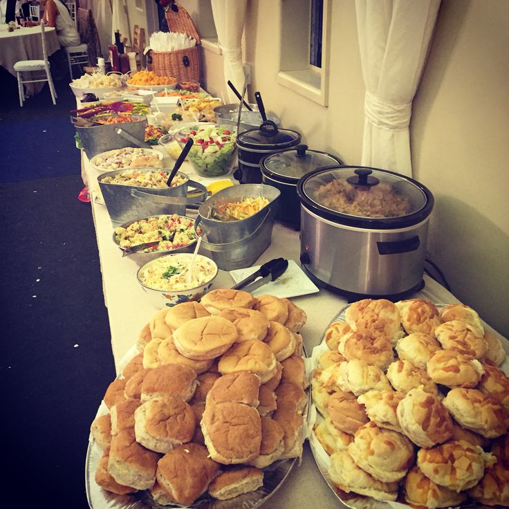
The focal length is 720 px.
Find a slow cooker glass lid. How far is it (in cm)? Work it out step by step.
Location: (364, 196)
Edge pixels: (302, 187), (425, 200)
Size in the image = √((425 − 302)² + (200 − 187)²) = 124 px
True size ≈ 30.3 cm
Distance from the camera = focal length × true size / size in the image = 720 × 30.3 / 124 = 175.9 cm
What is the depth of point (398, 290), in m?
1.74
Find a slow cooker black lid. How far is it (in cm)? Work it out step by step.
Location: (371, 173)
Edge pixels: (297, 187), (432, 205)
Size in the image = √((432 − 297)² + (205 − 187)²) = 136 px
True size ≈ 33.2 cm
Distance from the camera = focal length × true size / size in the image = 720 × 33.2 / 136 = 175.8 cm
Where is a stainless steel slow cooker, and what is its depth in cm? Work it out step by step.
Location: (363, 231)
Edge pixels: (309, 173), (418, 289)
Size in the image = √((418 − 309)² + (289 − 173)²) = 159 px
True size ≈ 38.2 cm
Distance from the camera = focal length × true size / size in the image = 720 × 38.2 / 159 = 173.0 cm
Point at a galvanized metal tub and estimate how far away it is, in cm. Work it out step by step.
Location: (147, 197)
Edge pixels: (104, 200), (205, 194)
Size in the image = √((205 − 104)² + (200 − 194)²) = 101 px
True size ≈ 28.9 cm
Distance from the camera = focal length × true size / size in the image = 720 × 28.9 / 101 = 206.0 cm
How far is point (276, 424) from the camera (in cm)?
136.3
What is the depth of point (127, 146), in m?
2.74
